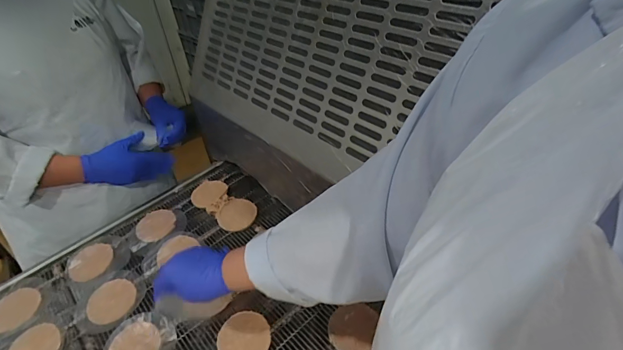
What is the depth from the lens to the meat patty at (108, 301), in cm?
66.6
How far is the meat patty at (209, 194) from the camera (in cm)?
85.2
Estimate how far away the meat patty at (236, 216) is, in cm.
78.8
